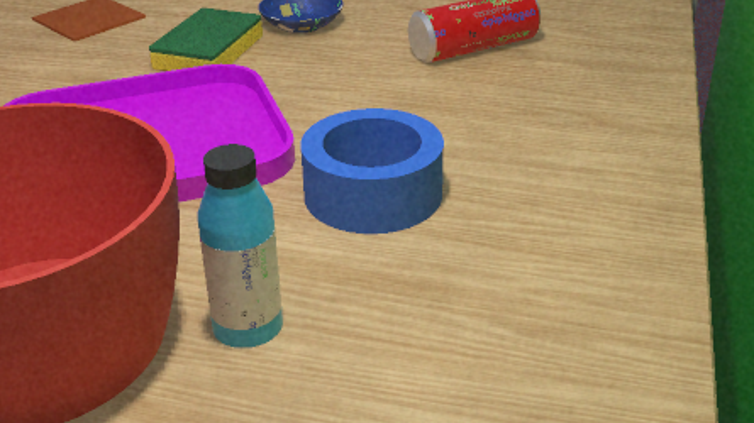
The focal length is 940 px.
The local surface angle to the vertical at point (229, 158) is 90°.
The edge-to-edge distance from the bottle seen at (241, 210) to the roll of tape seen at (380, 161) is 9.6 centimetres.
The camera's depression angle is 34°.
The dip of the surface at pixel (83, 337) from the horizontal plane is 82°.
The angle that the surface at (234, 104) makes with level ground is 0°.
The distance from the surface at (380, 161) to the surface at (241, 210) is 24.2 centimetres.
